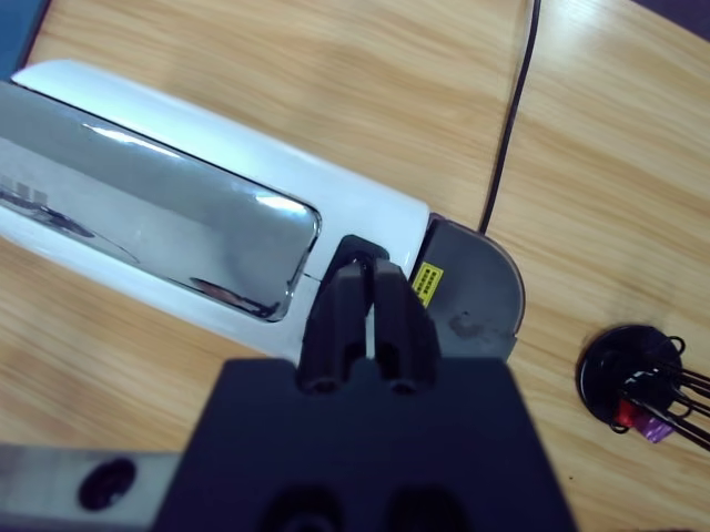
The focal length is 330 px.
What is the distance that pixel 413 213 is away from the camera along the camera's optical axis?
14.0 cm

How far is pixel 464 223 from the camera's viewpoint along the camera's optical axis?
342 mm

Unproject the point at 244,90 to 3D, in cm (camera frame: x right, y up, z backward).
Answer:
(-12.2, 19.6, -33.5)

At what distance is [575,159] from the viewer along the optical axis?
334mm

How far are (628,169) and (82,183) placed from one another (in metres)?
0.440

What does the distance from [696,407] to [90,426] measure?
2.163 ft

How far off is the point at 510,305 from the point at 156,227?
0.166 m

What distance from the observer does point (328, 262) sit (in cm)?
12.8

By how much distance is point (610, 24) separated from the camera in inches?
12.65

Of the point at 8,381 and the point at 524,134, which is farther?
the point at 8,381

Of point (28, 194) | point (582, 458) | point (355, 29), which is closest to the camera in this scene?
point (28, 194)

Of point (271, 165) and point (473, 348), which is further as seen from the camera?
point (473, 348)

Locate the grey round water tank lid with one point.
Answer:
(472,293)

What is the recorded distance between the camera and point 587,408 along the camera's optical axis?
0.350m

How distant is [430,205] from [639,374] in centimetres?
27.7

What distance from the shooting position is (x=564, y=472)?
0.361m

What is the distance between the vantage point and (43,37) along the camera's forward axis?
13.18 inches

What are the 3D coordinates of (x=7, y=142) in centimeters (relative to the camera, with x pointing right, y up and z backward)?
(-14.5, 5.7, -12.7)
